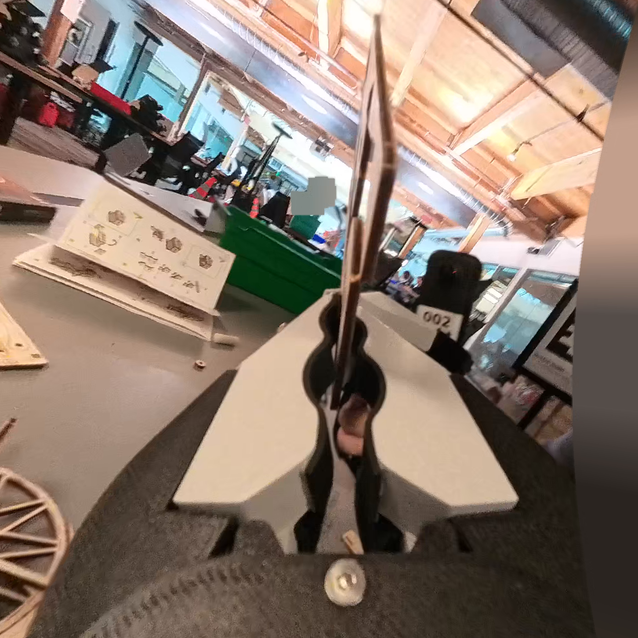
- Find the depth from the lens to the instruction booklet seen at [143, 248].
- 17.1 inches
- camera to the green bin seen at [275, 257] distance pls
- 24.1 inches
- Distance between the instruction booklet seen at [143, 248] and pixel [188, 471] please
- 16.4 inches
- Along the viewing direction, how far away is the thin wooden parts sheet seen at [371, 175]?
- 3.0 inches
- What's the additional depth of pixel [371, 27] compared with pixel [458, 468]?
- 187.4 inches
